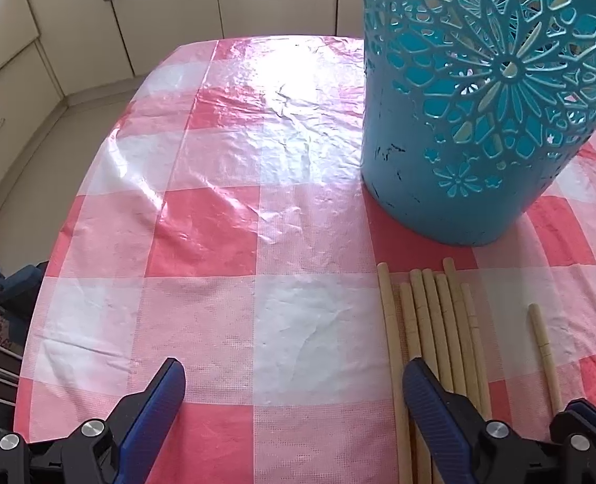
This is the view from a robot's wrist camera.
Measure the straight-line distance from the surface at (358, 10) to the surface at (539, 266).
Roughly 101.0 centimeters
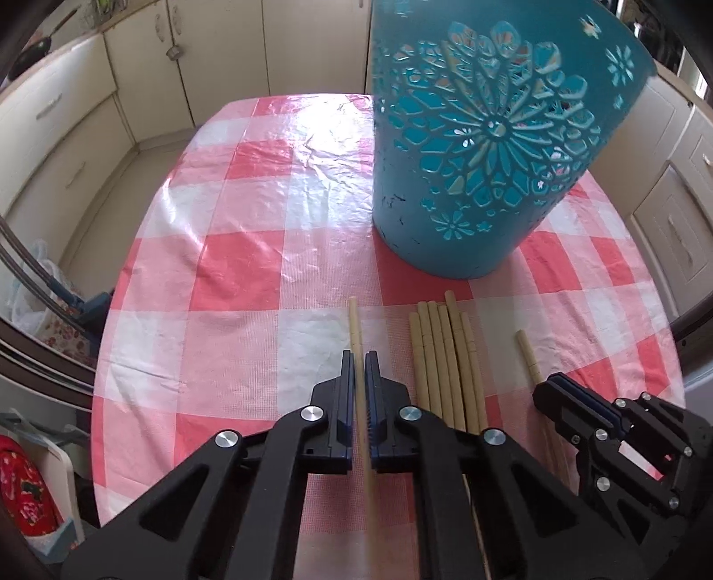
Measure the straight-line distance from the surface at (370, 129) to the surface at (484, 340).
Roughly 21.6 centimeters
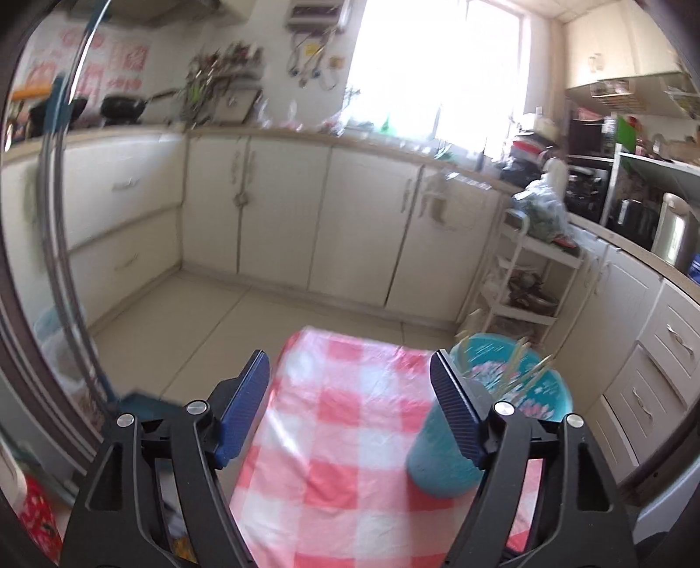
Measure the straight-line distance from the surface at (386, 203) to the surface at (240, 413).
Roughly 105.4 centimeters
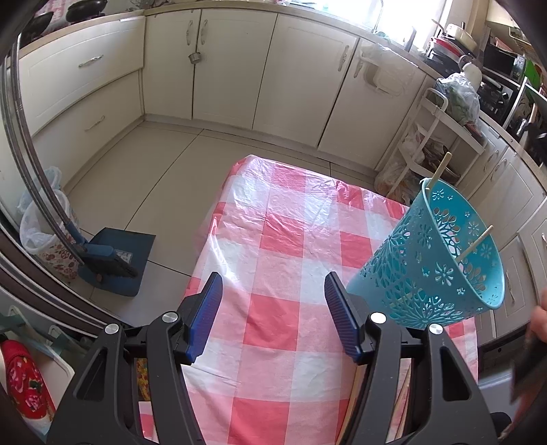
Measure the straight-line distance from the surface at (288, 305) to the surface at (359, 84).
Roughly 98.5 centimeters
